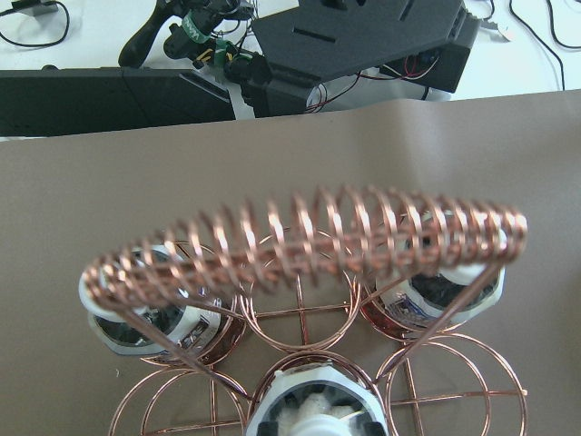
Question: From the camera, how far is the spot at pixel <511, 35>?
Answer: 64.5 centimetres

Question: Check which of the spot at pixel <428, 233> and the spot at pixel <55, 30> is farther from the camera.
Answer: The spot at pixel <55, 30>

Question: How far back from the lens is the spot at pixel <386, 307>?
Answer: 29.2 centimetres

Question: Depth to the spot at pixel <257, 77>, please.
Answer: 51.0 centimetres

Question: I'd like the distance from the camera to the spot at pixel <188, 213>.
Answer: 44.1 centimetres

Question: How far is the spot at pixel <170, 276> from where the picture was taken?
Answer: 9.3 centimetres

Question: Tell me how far it is between the spot at pixel <428, 233> and the spot at pixel <257, 77>.
Answer: 46.1 centimetres

